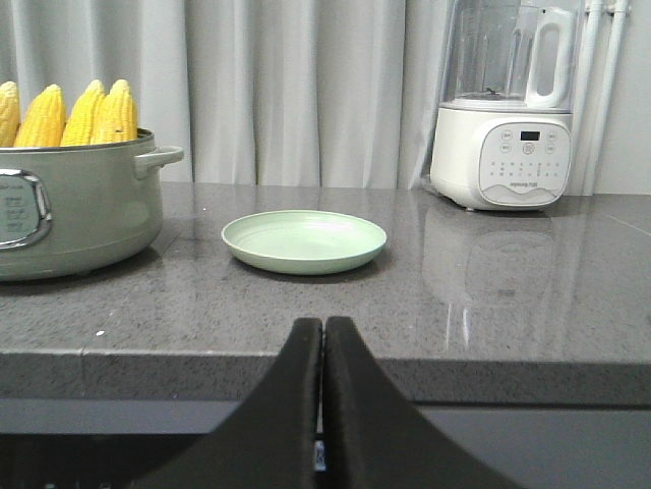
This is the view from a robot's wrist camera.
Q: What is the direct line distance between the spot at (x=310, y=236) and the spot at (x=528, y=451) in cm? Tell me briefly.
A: I'd say 34.1 cm.
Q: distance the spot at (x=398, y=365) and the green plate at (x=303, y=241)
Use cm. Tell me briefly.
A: Somewhere around 26.7 cm.
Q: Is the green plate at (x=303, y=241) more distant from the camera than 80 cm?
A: No.
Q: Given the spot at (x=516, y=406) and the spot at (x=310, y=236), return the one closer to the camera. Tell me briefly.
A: I'd say the spot at (x=516, y=406).
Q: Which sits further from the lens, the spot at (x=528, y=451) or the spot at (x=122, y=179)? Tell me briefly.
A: The farther one is the spot at (x=122, y=179).
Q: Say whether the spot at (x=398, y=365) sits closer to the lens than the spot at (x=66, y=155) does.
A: Yes.
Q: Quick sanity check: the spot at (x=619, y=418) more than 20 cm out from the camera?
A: Yes.
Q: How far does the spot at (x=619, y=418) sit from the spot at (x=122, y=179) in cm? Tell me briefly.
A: About 50.4 cm, straight-line.
